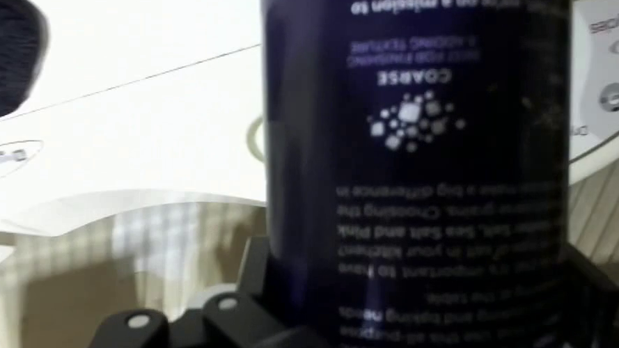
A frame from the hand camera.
**Could you work out the distance between the spot at column 173, row 95 and the black can at column 418, row 143?
A) 77 mm
B) 161 mm
C) 338 mm**
C) 338 mm

**i need the depth for the black can at column 418, row 143
A) 48 mm
B) 105 mm**
B) 105 mm

**The spot at column 295, row 108: less than 90 mm from camera?
A) No
B) Yes**
A) No

**What's the depth to the spot at column 138, row 47?
A) 226 mm
B) 369 mm**
B) 369 mm

**How far is the spot at column 494, row 89 from the spot at column 295, row 108?
A) 43 mm
B) 20 mm**
A) 43 mm

